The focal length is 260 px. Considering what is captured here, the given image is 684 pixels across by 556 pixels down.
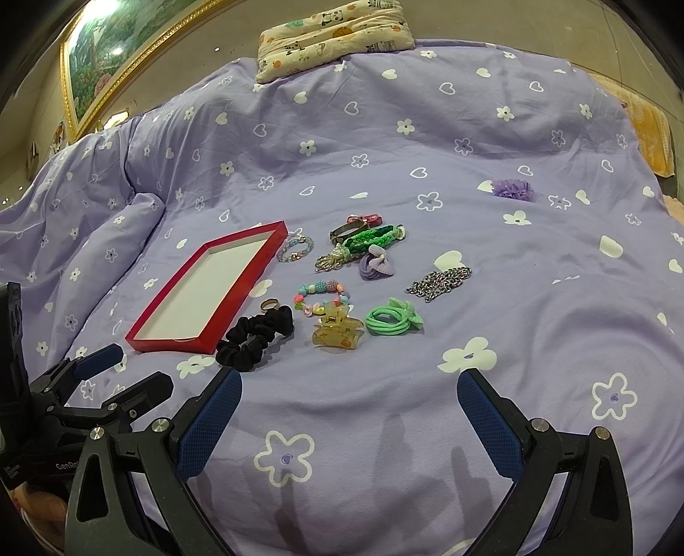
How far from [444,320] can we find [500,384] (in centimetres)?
8.5

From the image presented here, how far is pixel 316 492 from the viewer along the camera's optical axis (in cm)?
12.8

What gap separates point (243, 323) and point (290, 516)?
188 mm

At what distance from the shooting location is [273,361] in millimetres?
224

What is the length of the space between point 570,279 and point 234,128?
0.780 meters

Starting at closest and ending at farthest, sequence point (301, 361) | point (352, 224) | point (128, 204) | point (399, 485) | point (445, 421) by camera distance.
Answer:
point (399, 485) < point (445, 421) < point (301, 361) < point (352, 224) < point (128, 204)

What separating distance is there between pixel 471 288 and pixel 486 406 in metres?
0.186

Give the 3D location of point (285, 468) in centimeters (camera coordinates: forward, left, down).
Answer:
(14.3, 4.1, 11.6)

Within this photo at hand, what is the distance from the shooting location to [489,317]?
0.674ft

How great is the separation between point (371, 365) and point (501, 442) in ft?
0.434

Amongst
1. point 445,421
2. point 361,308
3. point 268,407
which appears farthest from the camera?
point 361,308

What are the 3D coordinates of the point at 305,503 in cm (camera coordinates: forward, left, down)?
(12.4, 2.6, 13.1)

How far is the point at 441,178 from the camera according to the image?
46.4 centimetres

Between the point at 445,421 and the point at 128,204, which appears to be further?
the point at 128,204

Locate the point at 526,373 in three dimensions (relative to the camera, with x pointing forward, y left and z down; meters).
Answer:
(0.148, -0.125, 0.056)

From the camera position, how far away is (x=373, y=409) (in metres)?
0.160

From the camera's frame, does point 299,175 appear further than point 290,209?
Yes

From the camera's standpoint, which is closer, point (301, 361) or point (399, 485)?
point (399, 485)

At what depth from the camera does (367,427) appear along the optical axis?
0.505 ft

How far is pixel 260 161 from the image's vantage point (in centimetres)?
60.8

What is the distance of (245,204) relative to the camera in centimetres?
60.3

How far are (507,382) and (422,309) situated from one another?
11.2 cm

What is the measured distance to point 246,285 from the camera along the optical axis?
1.129 feet
